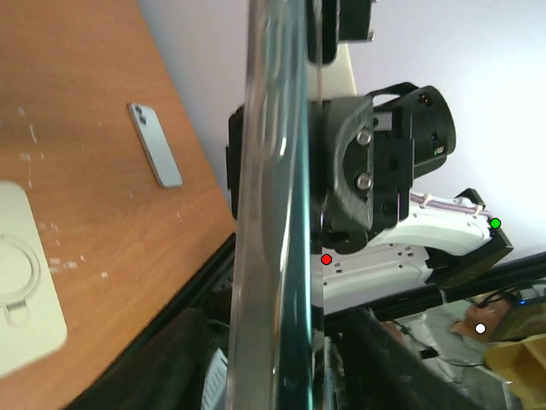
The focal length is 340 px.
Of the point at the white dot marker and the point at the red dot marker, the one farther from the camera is the point at the white dot marker.
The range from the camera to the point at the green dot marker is 71.5cm.
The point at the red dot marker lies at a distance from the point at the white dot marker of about 53.3cm.
